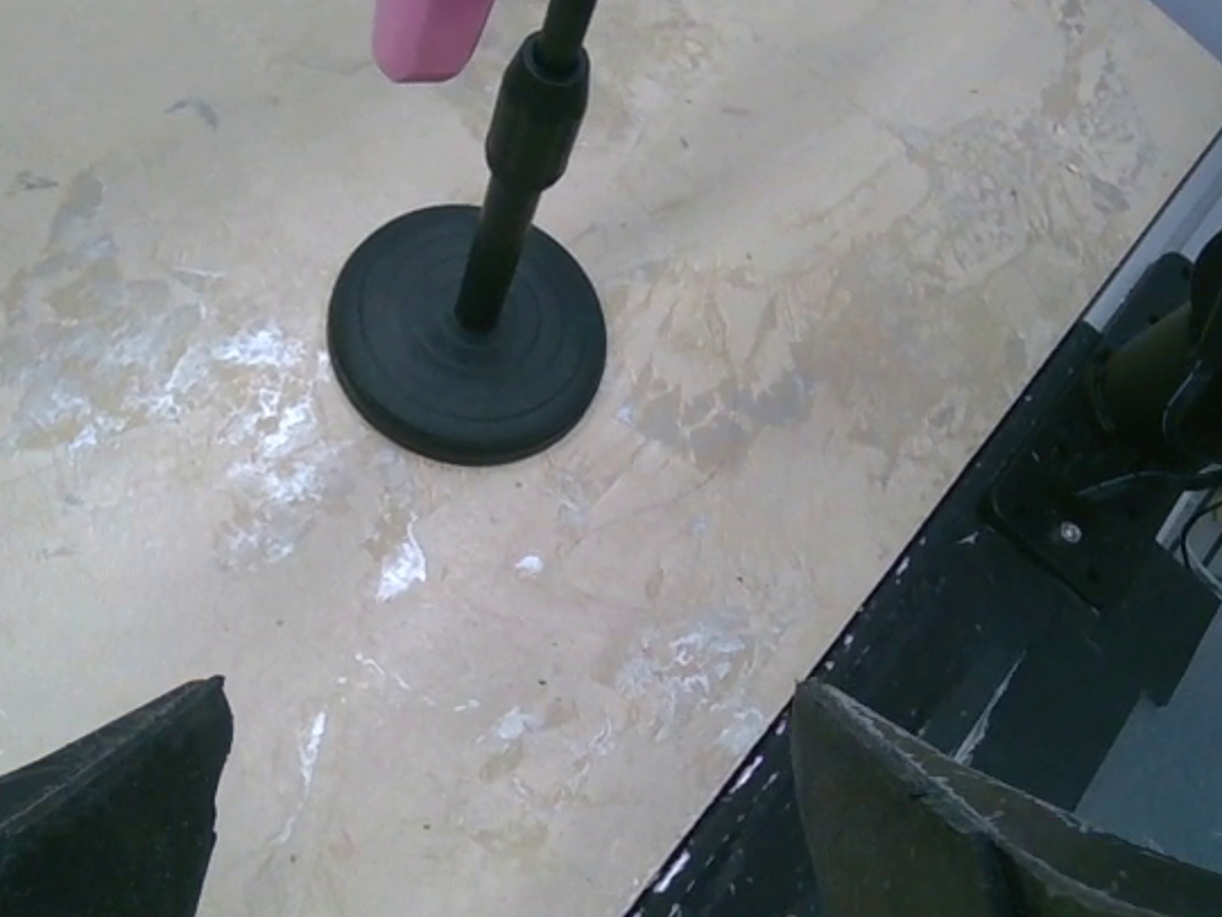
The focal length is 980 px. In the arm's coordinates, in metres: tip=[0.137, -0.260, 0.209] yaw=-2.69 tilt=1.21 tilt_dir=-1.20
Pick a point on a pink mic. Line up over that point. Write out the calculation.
Pink mic: pixel (431, 44)
Where the gripper would land: (411, 813)
Error right in the picture ≈ -0.019 m (measured parallel to the ground, though from here the point appears right of the landing spot)
Error up in the picture ≈ 0.134 m
Picture right, in the arm's axes = (cos(yaw), sin(yaw)) = (cos(-2.69), sin(-2.69)) = (-0.900, -0.436)
Picture up, in the arm's axes = (-sin(yaw), cos(yaw)) = (0.436, -0.900)
Move = error right × picture right + error up × picture up = -0.019 × (-0.900, -0.436) + 0.134 × (0.436, -0.900) = (0.076, -0.112) m
Goal = tip + move = (0.137, -0.260) + (0.076, -0.112) = (0.213, -0.372) m
Length of the move = √(0.076² + (-0.112)²) = 0.135 m
Lined up to begin with (within 0.02 m)? 0.135 ≥ 0.02, so no
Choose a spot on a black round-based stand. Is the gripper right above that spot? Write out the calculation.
Black round-based stand: pixel (471, 395)
Where the gripper would land: (411, 813)
Error right in the picture ≈ 0.013 m
Error up in the picture ≈ 0.150 m
Picture right, in the arm's axes = (cos(yaw), sin(yaw)) = (cos(-2.69), sin(-2.69)) = (-0.900, -0.436)
Picture up, in the arm's axes = (-sin(yaw), cos(yaw)) = (0.436, -0.900)
Move = error right × picture right + error up × picture up = 0.013 × (-0.900, -0.436) + 0.150 × (0.436, -0.900) = (0.054, -0.141) m
Goal = tip + move = (0.137, -0.260) + (0.054, -0.141) = (0.191, -0.401) m
Length of the move = √(0.054² + (-0.141)²) = 0.151 m
Lined up (within 0.02 m)? 0.151 ≥ 0.02, so no
